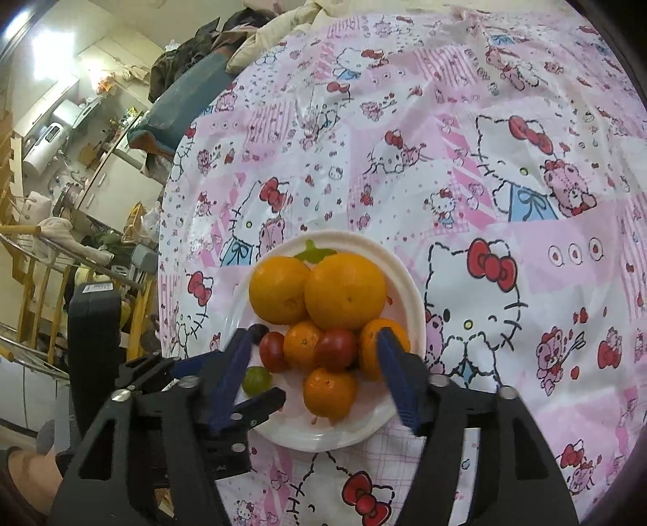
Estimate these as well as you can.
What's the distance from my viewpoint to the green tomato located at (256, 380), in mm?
Looks like 203 millimeters.
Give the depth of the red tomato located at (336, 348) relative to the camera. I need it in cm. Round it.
Approximately 17 centimeters.
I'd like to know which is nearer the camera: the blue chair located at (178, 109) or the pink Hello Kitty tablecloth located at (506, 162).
The pink Hello Kitty tablecloth sits closer.
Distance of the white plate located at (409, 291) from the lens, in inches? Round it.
I'd say 7 inches.
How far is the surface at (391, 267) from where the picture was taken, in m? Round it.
The surface at (391, 267) sits about 0.19 meters away.
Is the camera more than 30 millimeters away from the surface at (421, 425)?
Yes
